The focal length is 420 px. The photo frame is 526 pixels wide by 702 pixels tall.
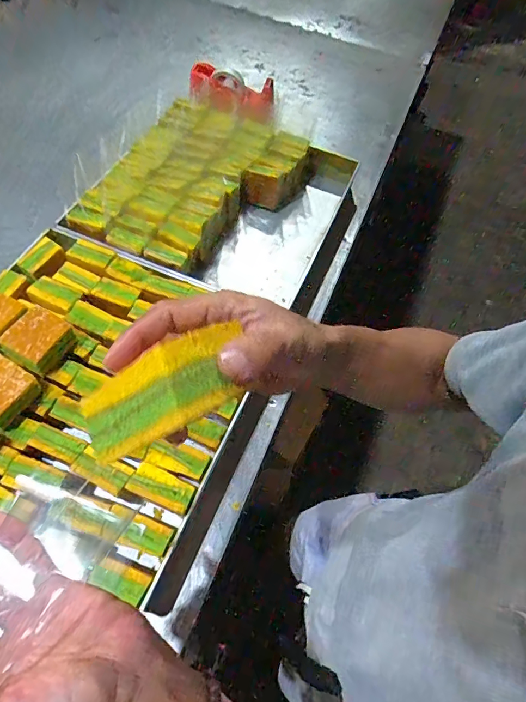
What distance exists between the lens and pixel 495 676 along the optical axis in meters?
0.218

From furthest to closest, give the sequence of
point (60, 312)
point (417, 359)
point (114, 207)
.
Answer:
1. point (114, 207)
2. point (60, 312)
3. point (417, 359)

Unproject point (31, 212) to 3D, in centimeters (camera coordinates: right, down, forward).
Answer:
(-44.6, -26.6, 81.6)

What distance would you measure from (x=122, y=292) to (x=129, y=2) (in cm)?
125.4

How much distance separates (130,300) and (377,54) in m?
1.257

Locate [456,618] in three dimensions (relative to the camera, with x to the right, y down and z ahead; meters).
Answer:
(0.121, 0.167, 0.264)

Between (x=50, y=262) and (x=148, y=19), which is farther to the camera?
(x=148, y=19)

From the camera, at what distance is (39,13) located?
4.914ft

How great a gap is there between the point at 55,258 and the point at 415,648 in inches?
27.72

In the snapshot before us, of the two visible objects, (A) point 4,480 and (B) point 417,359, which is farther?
(A) point 4,480

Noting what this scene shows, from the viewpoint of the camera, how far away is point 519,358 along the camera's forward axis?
1.049 feet

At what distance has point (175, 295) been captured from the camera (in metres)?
0.689

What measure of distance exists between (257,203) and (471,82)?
0.568 m

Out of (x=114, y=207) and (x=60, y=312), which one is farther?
(x=114, y=207)

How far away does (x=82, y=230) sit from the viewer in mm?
735

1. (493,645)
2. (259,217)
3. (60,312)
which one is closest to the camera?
(493,645)

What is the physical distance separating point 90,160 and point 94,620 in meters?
0.779

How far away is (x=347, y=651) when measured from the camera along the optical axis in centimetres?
39.0

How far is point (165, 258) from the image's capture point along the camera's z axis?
0.719 m

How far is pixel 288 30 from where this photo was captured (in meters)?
1.295

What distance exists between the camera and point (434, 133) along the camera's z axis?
1.356 feet

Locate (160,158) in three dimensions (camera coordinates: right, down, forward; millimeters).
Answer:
(-205, -386, 849)
